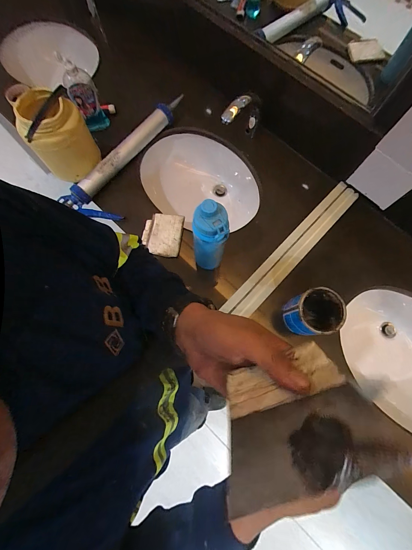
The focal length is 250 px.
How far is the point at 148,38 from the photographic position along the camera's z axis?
3.013 ft

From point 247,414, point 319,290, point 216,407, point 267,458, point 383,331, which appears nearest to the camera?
point 267,458

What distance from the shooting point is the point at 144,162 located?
3.117 feet

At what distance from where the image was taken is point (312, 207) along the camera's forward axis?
78.3cm

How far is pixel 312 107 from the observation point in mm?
706

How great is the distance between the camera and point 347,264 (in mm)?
815

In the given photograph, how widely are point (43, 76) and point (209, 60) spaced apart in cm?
67.0

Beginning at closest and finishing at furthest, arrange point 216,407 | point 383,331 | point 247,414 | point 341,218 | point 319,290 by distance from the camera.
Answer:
1. point 247,414
2. point 319,290
3. point 341,218
4. point 383,331
5. point 216,407

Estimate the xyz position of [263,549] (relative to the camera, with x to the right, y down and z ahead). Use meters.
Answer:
(0.313, 1.490, 1.370)

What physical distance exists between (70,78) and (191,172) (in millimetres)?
453

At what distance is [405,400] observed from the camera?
80.4 cm

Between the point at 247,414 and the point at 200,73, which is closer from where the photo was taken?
the point at 247,414

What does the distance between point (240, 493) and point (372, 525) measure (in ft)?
6.120

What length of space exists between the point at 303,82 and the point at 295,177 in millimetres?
274

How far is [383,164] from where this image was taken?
559mm

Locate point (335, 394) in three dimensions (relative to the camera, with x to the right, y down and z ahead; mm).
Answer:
(93, 85, 179)

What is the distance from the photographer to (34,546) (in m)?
0.173

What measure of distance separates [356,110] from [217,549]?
891 mm

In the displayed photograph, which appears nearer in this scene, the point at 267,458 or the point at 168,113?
the point at 267,458

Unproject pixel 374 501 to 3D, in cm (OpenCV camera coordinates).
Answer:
(90.3, 120.8, 134.6)

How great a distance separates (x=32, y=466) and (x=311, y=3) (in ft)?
5.128

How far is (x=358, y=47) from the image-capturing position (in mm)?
968

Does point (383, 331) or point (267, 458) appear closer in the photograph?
point (267, 458)
